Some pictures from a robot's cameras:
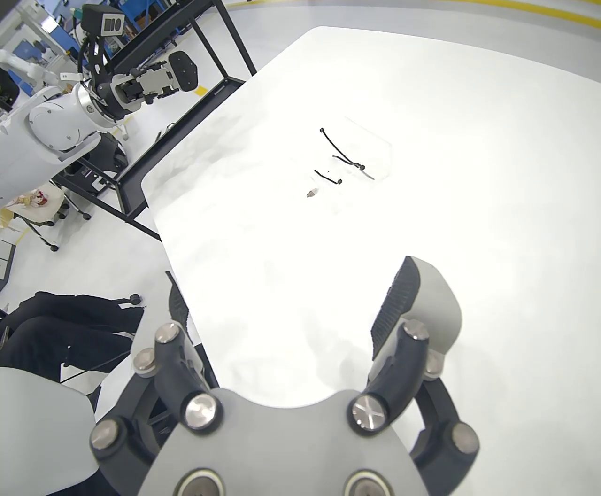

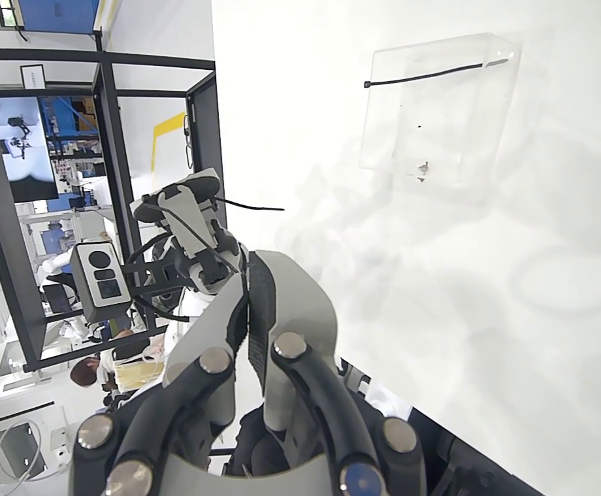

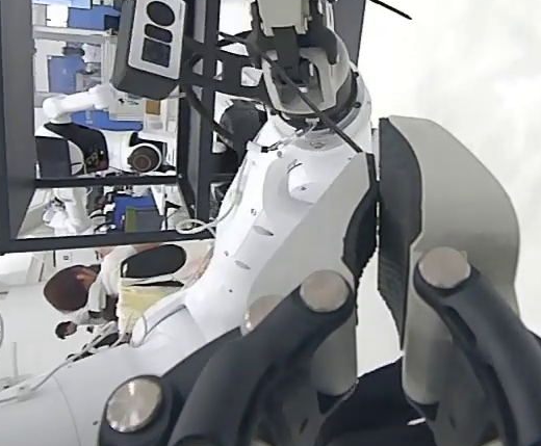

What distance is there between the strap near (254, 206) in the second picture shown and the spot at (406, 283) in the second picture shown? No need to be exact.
30 centimetres
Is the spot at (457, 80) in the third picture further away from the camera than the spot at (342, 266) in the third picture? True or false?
True
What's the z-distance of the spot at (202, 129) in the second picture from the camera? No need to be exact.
102 centimetres
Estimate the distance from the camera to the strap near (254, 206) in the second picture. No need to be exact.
54 centimetres
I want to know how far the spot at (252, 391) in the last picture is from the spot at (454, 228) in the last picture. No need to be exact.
4 centimetres
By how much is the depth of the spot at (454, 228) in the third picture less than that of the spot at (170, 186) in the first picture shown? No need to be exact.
39 centimetres
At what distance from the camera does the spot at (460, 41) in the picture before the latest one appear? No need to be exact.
25 centimetres
